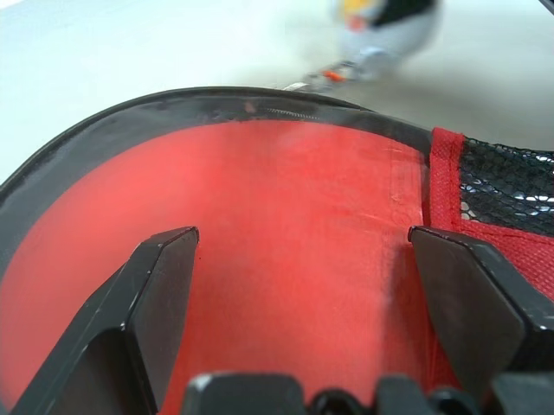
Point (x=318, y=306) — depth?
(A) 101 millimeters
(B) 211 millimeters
(A)
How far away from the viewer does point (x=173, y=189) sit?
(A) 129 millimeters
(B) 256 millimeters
(A)
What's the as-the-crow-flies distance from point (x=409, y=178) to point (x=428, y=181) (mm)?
7 millimeters
